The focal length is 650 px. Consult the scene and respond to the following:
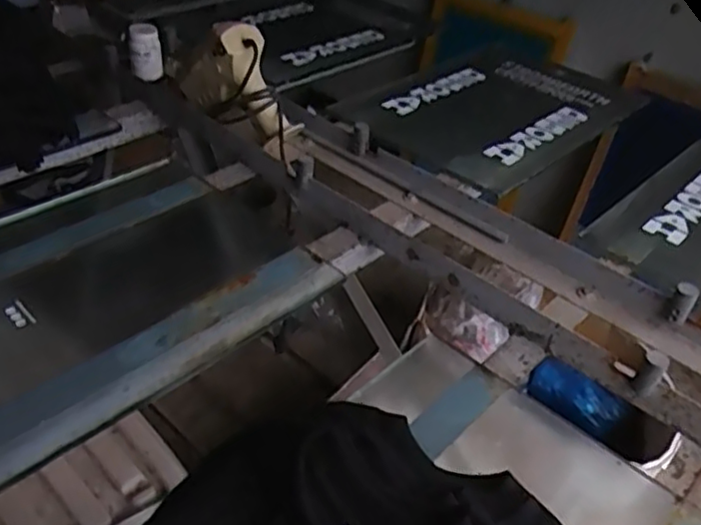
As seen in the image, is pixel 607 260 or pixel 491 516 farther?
pixel 607 260

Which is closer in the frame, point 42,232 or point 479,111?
point 42,232

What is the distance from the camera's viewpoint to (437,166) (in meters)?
1.210

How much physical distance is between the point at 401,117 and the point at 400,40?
22.28 inches

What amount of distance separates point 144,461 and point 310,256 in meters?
0.571

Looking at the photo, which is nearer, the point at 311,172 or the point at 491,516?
the point at 491,516

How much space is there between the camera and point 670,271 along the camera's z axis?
1.003 m

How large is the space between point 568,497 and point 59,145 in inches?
51.06

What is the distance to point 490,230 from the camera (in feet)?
3.368

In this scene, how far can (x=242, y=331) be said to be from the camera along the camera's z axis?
33.15 inches

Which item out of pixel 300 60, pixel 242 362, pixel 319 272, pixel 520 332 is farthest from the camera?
pixel 242 362

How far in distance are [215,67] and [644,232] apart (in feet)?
2.755

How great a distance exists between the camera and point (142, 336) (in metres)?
0.785

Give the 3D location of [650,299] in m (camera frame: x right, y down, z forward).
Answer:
(0.405, 0.050, 0.877)

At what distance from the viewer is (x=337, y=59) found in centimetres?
174.4

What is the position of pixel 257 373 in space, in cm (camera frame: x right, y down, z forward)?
(-27.4, 32.6, 190.7)

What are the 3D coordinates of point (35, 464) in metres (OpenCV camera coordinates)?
(-0.317, 0.203, 0.654)

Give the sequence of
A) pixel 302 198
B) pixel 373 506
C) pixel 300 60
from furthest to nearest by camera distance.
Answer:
pixel 300 60
pixel 302 198
pixel 373 506

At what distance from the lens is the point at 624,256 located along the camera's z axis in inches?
40.02

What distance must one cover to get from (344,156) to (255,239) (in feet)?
2.154

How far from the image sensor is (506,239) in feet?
3.340

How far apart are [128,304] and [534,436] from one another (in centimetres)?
117.3

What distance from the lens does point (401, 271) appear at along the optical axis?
2.535 meters
